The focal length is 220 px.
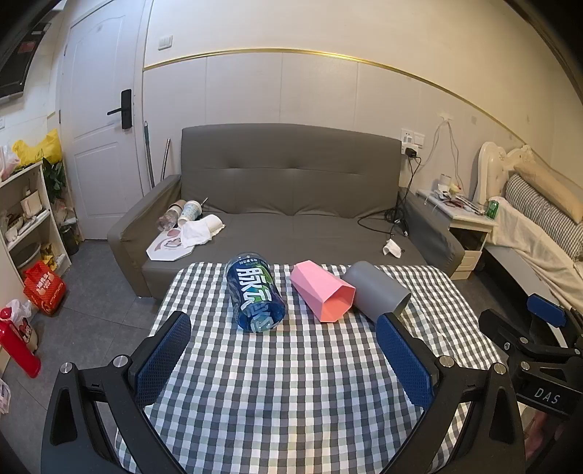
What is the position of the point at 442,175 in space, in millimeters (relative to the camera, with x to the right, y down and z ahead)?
(977, -451, 1066)

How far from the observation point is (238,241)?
0.887 metres

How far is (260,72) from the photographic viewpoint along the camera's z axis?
87.1cm

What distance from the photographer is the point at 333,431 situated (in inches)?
7.18

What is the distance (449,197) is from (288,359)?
131.7cm

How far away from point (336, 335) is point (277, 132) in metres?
0.968

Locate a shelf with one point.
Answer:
[25, 219]

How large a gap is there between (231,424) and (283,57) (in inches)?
52.29

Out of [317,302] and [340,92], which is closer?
[317,302]

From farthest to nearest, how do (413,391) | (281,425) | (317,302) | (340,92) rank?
(340,92) > (317,302) > (281,425) > (413,391)

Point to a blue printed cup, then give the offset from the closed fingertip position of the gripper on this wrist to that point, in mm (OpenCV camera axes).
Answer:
(254, 297), offset (-35, 24, 143)

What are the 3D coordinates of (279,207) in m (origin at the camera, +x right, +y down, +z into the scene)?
(-0.021, -0.211, 1.109)

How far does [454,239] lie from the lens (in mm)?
740

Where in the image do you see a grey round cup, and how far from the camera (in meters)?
[376, 289], 0.301 meters

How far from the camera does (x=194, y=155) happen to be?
1010mm

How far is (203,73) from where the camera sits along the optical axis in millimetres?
852

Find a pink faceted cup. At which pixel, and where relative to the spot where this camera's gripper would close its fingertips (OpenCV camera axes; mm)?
(323, 295), offset (53, 27, 161)

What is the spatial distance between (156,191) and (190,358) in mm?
941

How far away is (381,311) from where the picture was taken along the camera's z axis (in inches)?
11.29

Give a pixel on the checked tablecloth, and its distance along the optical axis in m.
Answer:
[292,383], 0.238 m

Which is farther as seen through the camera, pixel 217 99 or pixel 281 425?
pixel 217 99

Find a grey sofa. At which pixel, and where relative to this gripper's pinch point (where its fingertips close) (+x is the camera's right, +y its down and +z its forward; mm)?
[292,190], offset (44, -327, 949)

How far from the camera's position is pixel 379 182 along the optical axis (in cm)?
106.5
